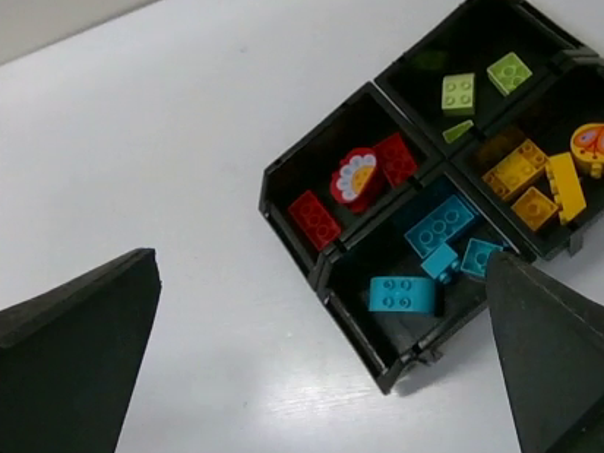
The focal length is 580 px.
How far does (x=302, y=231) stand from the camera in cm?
60.3

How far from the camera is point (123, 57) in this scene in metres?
0.850

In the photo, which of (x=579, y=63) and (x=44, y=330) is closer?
(x=44, y=330)

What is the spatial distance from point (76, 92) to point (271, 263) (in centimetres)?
44.8

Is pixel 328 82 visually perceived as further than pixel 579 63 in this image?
Yes

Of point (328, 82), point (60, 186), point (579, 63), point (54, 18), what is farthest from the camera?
point (54, 18)

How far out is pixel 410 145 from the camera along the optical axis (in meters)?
0.583

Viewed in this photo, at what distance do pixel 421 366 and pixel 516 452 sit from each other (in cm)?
10.9

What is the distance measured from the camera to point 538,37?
55.0 cm

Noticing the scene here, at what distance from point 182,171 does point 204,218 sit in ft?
0.256

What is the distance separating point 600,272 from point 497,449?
7.10 inches

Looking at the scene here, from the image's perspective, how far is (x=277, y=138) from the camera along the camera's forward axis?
27.19 inches

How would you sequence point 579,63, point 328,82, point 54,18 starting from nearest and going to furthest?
point 579,63 < point 328,82 < point 54,18

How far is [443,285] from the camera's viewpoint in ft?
1.796

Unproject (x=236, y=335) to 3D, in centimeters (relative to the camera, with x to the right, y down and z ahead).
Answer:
(-7.0, 11.7, 63.9)

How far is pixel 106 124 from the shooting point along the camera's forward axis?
2.697 feet

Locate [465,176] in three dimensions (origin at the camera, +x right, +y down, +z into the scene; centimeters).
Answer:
(14.4, -4.4, 49.5)

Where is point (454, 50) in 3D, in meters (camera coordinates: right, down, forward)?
(0.159, -0.184, 0.581)

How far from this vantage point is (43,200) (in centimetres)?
83.0

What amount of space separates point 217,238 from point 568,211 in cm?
38.7

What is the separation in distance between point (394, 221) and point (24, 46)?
2.394ft

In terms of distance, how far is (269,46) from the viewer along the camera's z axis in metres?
0.739
